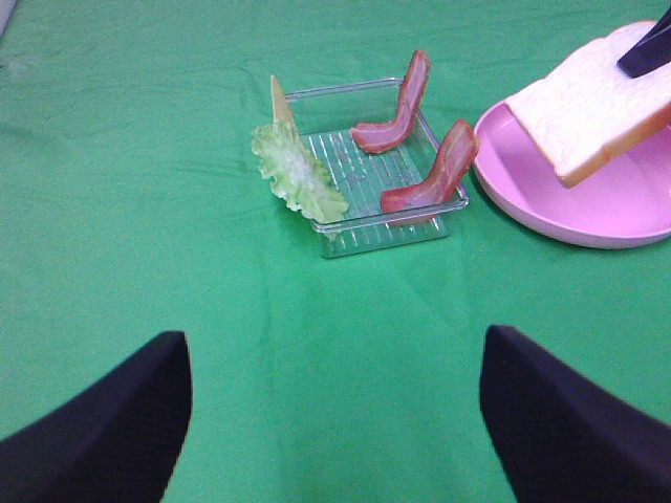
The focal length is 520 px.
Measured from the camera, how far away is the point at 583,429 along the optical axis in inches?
3.08

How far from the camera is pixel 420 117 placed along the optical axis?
509mm

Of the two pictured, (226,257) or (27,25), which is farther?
(27,25)

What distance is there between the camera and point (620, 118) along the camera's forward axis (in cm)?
38.0

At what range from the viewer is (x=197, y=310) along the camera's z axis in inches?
16.40

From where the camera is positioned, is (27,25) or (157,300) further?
(27,25)

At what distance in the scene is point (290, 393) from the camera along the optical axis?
0.371 m

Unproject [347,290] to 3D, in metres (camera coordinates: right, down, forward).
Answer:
(0.012, 0.052, 0.429)

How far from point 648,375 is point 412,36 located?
499 millimetres

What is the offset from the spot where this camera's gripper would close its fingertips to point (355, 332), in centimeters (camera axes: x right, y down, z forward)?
(1.8, 5.0, 28.3)

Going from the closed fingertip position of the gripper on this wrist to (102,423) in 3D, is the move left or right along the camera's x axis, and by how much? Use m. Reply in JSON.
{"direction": "left", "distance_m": 0.035}

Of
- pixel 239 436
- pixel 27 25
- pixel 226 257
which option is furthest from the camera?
pixel 27 25

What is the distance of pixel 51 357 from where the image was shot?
1.282 feet

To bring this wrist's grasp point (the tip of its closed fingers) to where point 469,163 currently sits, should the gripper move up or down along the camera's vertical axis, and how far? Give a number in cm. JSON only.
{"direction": "up", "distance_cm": 8.5}

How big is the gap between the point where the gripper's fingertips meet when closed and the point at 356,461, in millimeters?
252

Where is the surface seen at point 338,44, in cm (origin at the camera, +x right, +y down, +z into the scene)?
(0.6, -24.2, 68.4)

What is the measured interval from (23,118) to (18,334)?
11.38 inches

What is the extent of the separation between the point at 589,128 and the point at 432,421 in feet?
0.809

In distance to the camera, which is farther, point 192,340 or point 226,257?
point 226,257

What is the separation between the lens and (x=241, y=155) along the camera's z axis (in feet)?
1.775

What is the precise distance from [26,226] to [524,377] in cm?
49.3

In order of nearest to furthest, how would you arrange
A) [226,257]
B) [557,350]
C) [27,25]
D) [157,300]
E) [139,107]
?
1. [557,350]
2. [157,300]
3. [226,257]
4. [139,107]
5. [27,25]

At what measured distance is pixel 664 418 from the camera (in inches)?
14.17

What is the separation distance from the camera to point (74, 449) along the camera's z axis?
72 millimetres

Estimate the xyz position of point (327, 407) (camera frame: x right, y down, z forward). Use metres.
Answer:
(-0.004, 0.126, 0.365)

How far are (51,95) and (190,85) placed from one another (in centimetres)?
15.8

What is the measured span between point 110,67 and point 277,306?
41.8cm
